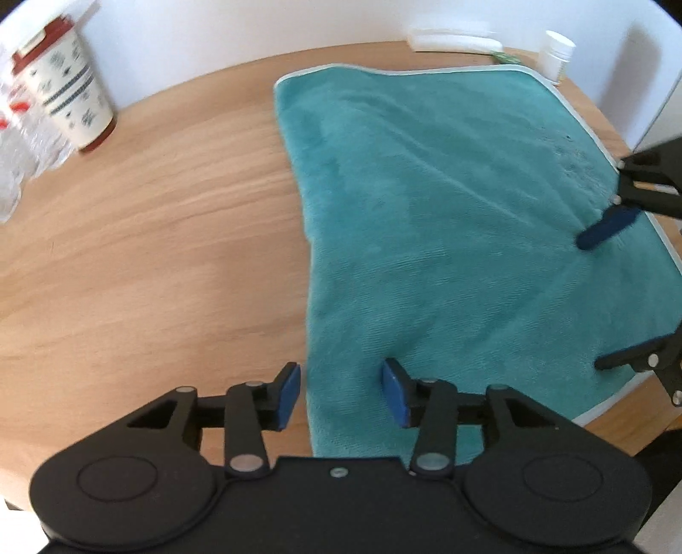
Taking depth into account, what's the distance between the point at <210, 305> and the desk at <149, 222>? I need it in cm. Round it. roughly 11 centimetres
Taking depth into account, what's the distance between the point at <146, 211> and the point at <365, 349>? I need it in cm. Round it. roughly 23 centimetres
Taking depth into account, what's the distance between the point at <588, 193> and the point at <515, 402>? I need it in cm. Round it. roughly 23 centimetres
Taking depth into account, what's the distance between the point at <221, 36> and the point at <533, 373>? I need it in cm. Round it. roughly 47 centimetres
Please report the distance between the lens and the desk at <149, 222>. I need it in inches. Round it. Close to 9 inches.
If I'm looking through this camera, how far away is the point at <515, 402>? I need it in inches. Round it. I'd estimate 3 inches.
